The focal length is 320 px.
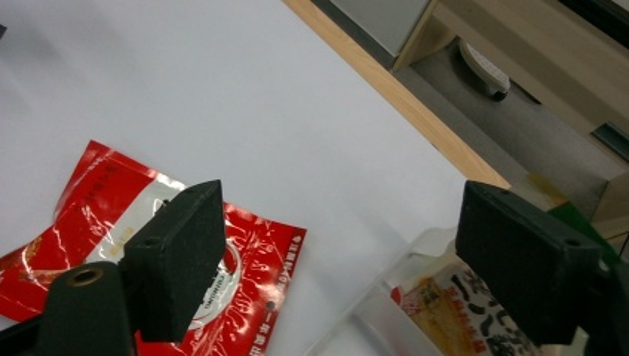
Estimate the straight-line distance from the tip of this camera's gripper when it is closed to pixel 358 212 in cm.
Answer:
26.0

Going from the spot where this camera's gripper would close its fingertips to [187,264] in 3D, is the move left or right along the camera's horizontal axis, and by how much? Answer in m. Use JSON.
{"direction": "left", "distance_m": 0.038}

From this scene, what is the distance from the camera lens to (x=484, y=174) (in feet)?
1.627

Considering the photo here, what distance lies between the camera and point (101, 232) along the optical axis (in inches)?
10.36

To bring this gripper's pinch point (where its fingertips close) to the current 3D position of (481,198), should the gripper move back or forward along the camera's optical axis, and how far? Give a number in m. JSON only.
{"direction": "back", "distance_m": 0.025}

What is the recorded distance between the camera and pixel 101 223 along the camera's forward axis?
266 mm

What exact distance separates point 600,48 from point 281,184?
1.283 metres

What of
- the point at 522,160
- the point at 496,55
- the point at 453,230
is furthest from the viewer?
the point at 522,160

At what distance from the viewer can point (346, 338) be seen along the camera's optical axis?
0.949ft

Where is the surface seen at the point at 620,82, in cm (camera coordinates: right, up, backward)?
(101.6, 31.5, -106.1)

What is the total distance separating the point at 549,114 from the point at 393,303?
204.4cm

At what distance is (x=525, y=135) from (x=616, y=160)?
508mm

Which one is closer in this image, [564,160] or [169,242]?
[169,242]

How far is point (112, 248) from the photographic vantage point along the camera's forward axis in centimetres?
26.2

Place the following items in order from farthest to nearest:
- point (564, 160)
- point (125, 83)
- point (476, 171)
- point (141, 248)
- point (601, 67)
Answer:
point (564, 160)
point (601, 67)
point (476, 171)
point (125, 83)
point (141, 248)

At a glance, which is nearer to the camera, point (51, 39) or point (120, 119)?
point (120, 119)

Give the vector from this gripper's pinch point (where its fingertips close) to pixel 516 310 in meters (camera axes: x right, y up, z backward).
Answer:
(0.039, -0.025, 0.037)

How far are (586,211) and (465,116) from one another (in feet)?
2.247

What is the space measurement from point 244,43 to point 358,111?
7.64 inches

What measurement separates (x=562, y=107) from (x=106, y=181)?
4.815ft

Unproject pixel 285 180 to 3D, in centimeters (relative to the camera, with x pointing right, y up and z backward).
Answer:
(-3.2, -0.3, -36.2)

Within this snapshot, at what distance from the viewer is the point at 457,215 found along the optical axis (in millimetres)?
408

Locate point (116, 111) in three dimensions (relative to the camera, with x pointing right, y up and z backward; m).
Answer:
(-0.214, 0.071, -0.347)

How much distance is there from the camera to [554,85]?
1.188 m

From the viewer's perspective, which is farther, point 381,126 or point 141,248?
point 381,126

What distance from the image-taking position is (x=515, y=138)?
1.600 meters

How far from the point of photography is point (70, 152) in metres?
0.309
